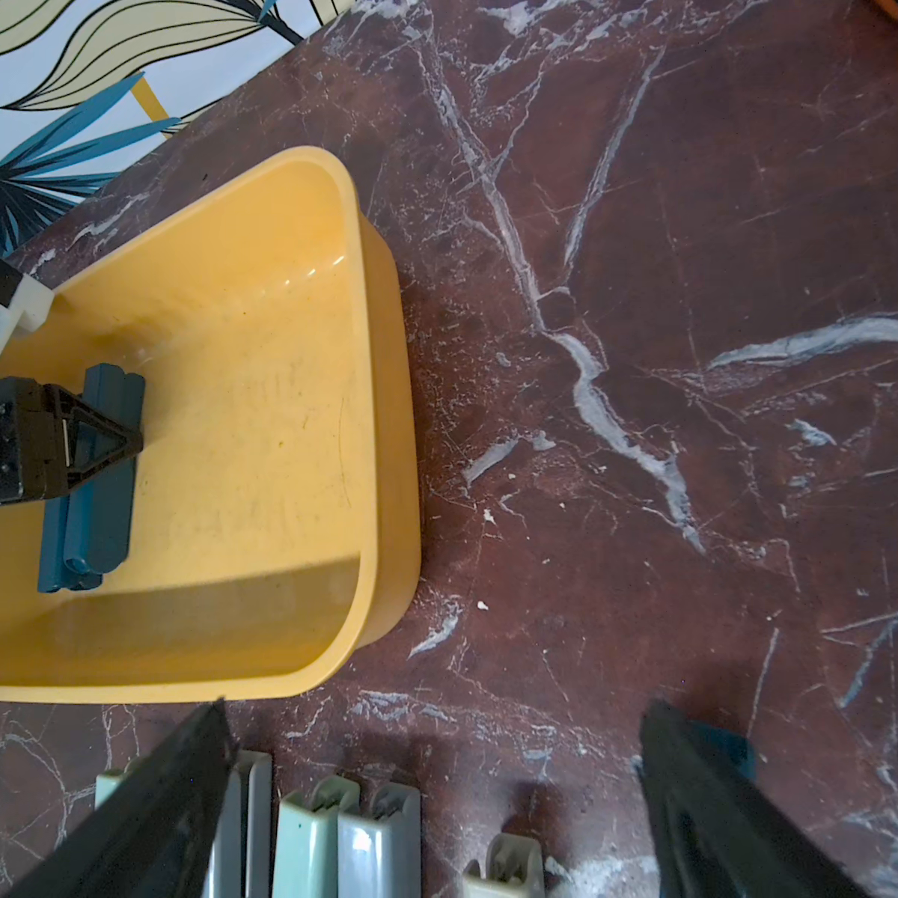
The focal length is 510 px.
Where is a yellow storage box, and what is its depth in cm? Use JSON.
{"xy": [244, 304], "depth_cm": 35.9}
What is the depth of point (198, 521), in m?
0.343
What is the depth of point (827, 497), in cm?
19.2
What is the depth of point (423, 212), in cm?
30.9
